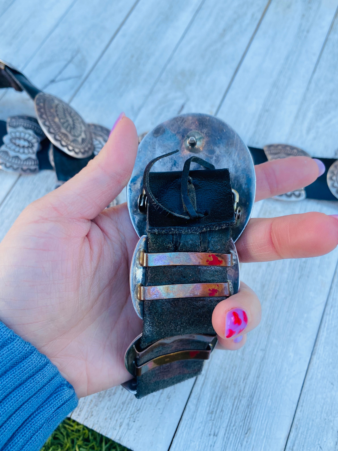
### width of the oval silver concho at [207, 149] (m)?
About 0.069 m

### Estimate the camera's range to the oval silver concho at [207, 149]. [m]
About 0.282 m

